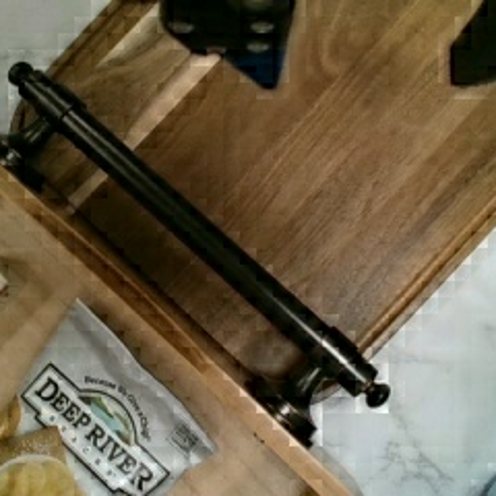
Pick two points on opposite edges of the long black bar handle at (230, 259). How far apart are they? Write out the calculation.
Real size ≈ 29.4 cm
Opposite edges: (16, 66), (381, 396)
Size in the image = sqrt((381 - 16)^2 + (396 - 66)^2) = 492 px
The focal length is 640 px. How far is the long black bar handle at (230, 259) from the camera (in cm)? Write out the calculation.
Distance from the camera = focal length * real size / size in the image = 640 * 29.4 / 492 = 38.2 cm
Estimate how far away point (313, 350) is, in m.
0.36
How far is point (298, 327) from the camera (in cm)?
36.8
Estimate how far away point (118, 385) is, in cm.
40.2
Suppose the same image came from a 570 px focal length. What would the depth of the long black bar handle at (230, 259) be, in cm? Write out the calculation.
Distance from the camera = focal length * real size / size in the image = 570 * 29.4 / 492 = 34.1 cm
